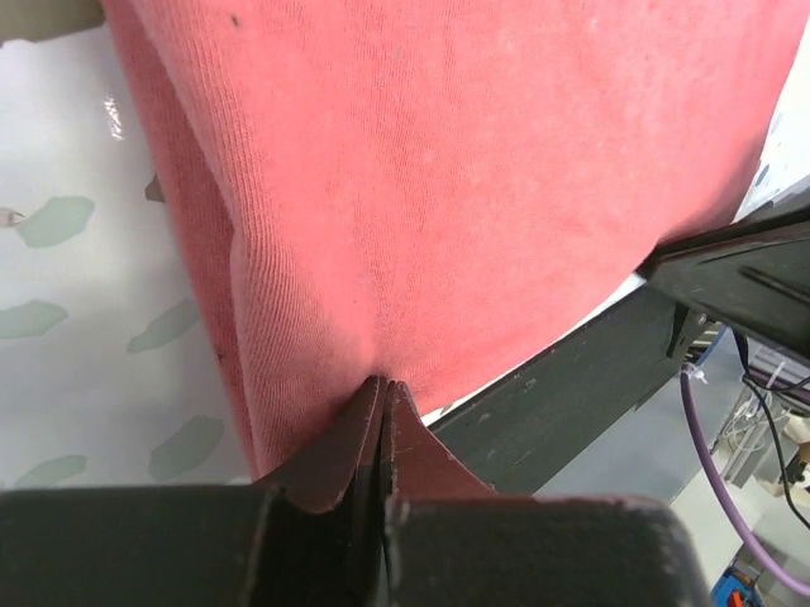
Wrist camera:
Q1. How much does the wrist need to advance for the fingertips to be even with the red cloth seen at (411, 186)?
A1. 2.6 centimetres

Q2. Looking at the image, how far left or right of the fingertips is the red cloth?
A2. right by 0.8 centimetres

